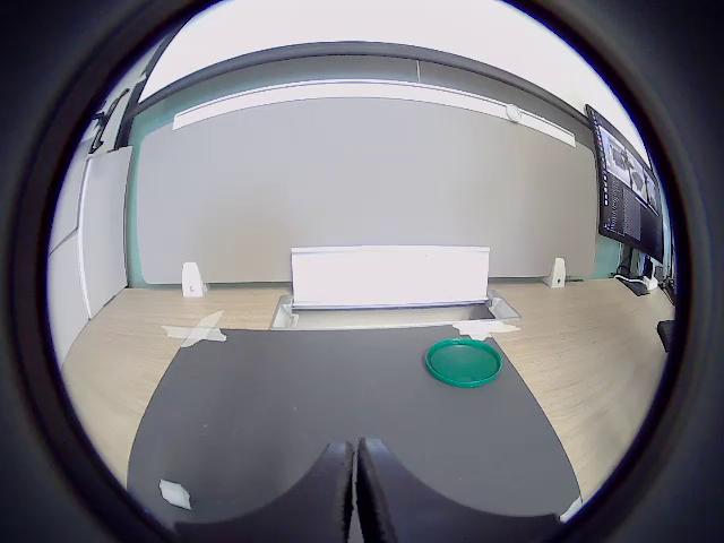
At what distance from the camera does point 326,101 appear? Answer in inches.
I'd say 16 in.
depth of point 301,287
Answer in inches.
About 19 in.
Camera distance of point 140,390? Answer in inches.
Close to 9 in.
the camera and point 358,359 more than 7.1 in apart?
Yes.
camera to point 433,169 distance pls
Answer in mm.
It's 449 mm away.
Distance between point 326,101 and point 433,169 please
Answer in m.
Roughly 0.20 m in a straight line.
